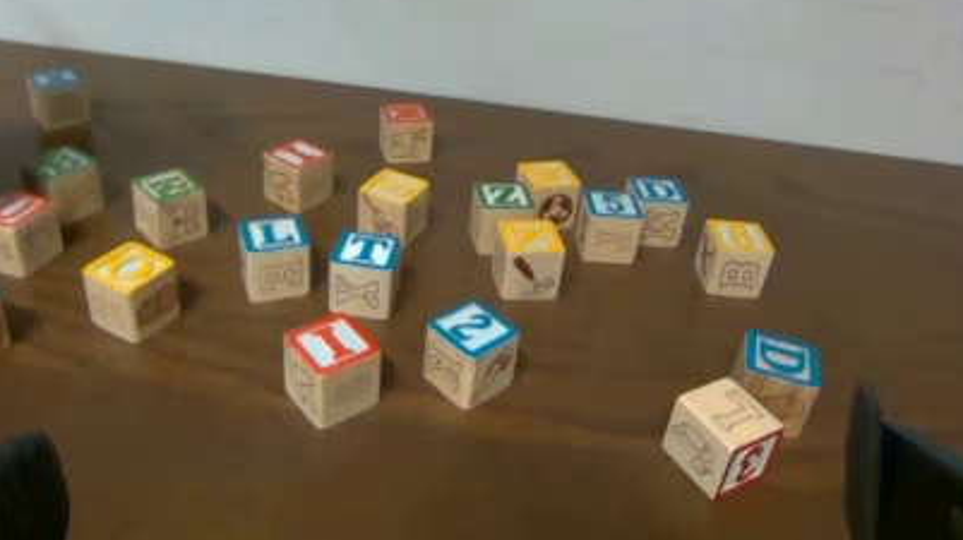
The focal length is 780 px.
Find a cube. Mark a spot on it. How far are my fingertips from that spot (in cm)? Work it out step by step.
Where the fingertips would meet: pixel (447, 506), depth ≈ 9.5 cm
Cube: pixel (726, 430), depth ≈ 29.7 cm
Ahead = object depth − fingertip depth = 29.7 − 9.5 = 20.2 cm
Right of the fingertips ≈ 10.6 cm
Down from the fingertips ≈ 4.6 cm
Straight-line distance = √(ahead² + right² + down²) = √(20.2² + 10.6² + 4.6²) = 23.3 cm
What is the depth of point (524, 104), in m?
0.622
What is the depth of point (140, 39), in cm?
63.5
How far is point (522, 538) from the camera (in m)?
0.283
